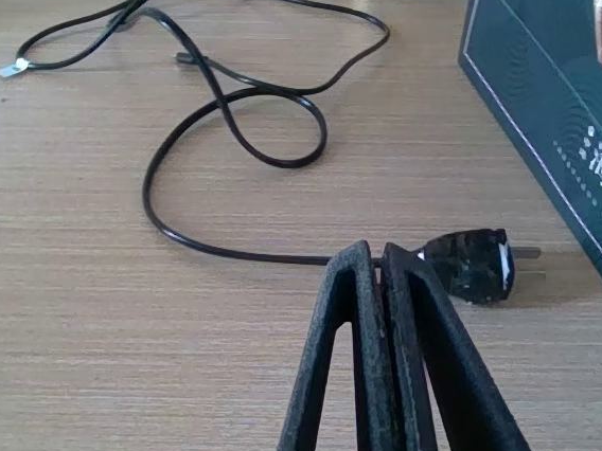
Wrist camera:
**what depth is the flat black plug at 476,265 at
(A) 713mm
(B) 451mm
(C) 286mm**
C

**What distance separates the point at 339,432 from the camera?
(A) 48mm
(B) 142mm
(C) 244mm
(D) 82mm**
C

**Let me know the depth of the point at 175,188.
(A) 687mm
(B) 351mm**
B

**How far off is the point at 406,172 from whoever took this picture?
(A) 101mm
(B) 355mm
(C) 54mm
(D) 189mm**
B

